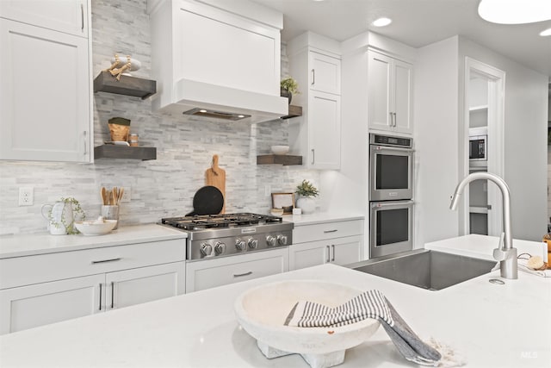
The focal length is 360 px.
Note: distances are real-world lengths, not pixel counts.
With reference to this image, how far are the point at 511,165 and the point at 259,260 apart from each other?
3492mm

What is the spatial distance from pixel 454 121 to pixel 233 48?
225 centimetres

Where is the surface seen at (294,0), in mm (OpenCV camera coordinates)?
(154, -1461, 2848)

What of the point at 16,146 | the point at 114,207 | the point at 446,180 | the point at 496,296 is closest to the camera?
the point at 496,296

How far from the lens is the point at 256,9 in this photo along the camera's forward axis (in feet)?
9.43

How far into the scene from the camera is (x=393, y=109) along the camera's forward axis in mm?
3670

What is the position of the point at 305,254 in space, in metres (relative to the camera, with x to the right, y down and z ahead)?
(0.25, 0.59, 2.98)

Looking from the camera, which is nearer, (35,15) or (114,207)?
(35,15)

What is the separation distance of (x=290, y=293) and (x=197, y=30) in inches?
87.8

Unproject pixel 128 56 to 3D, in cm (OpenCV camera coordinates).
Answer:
(-100, -87, 243)

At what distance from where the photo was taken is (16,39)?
6.63 ft

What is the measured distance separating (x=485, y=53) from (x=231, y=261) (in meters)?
3.54

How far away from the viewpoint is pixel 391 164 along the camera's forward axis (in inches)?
142

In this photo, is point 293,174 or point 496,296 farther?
point 293,174

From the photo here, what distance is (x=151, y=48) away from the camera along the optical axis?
2803 mm

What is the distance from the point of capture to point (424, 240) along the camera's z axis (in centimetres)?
377

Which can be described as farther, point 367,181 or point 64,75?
point 367,181

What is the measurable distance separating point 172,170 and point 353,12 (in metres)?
2.03

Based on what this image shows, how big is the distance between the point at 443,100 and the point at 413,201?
1073 mm

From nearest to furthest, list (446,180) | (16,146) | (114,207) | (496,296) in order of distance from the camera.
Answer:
1. (496,296)
2. (16,146)
3. (114,207)
4. (446,180)

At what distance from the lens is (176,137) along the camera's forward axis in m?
2.93

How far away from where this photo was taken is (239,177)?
10.9 ft

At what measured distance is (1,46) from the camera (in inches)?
77.5
